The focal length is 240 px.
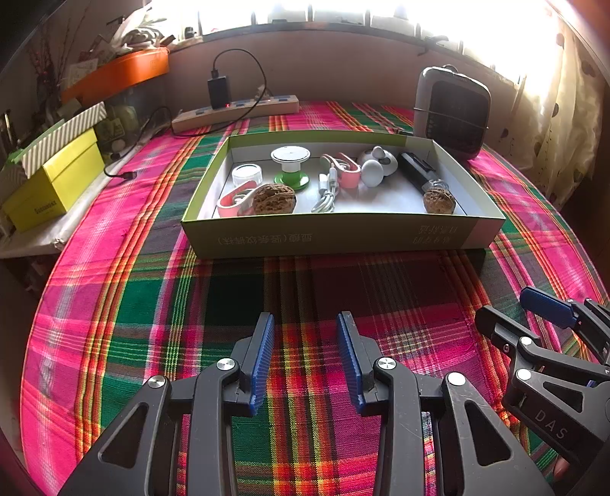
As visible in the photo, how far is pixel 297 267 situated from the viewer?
152 mm

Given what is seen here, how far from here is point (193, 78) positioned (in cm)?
40.7

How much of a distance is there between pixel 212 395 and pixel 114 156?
0.500 metres

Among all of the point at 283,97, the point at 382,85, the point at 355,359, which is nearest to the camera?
the point at 355,359

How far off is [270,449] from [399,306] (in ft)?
0.354

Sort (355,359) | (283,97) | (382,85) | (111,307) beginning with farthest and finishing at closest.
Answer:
(382,85)
(283,97)
(111,307)
(355,359)

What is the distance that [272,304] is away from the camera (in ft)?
0.445

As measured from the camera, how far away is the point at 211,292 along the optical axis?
0.140 meters

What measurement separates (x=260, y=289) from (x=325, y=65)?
56.0 cm

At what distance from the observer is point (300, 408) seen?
0.320 feet

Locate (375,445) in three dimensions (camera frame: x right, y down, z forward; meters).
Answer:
(0.034, 0.089, 0.083)

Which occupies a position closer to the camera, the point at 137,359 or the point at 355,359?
the point at 355,359

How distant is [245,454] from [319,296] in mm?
99

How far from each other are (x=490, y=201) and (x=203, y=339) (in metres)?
0.239

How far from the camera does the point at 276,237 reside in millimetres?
139

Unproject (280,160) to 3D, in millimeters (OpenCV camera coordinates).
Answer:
(-20, -82, 182)

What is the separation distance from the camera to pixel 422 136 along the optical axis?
0.270 m

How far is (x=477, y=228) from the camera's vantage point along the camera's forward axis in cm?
14.1

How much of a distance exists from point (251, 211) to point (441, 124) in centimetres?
28.4

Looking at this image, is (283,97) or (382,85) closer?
(283,97)

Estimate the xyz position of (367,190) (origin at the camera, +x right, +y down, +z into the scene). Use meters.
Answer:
(0.058, -0.063, 0.206)

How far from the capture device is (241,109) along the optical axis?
1.190ft

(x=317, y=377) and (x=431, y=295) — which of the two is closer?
(x=317, y=377)
